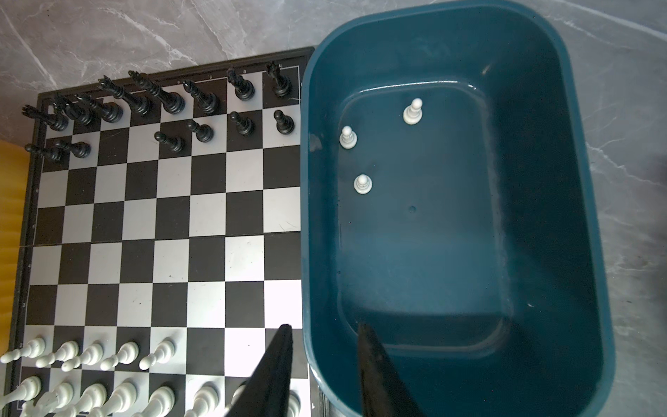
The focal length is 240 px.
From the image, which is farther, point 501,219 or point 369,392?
point 501,219

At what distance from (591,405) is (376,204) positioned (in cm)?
15.7

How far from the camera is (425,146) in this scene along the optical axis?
8.33 inches

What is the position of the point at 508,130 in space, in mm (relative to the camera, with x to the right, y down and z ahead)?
(137, -57, 190)

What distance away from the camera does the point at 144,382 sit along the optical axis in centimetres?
20.4

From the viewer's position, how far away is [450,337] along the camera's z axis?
0.641 ft

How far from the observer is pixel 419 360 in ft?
0.628

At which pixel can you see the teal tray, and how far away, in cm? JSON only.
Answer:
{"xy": [536, 179], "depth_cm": 16.8}

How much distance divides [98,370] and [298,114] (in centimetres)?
28.4

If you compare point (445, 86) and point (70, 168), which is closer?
point (445, 86)

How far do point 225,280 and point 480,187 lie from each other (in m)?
0.228

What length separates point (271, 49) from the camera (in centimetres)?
24.3

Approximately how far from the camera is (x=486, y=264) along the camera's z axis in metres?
0.197

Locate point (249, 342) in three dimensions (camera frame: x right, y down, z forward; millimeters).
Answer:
(-70, 103, 197)

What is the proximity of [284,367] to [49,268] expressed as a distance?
308mm

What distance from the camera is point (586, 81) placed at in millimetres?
205

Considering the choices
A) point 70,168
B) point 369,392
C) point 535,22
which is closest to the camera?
point 369,392

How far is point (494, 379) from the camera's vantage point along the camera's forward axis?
17.0 cm
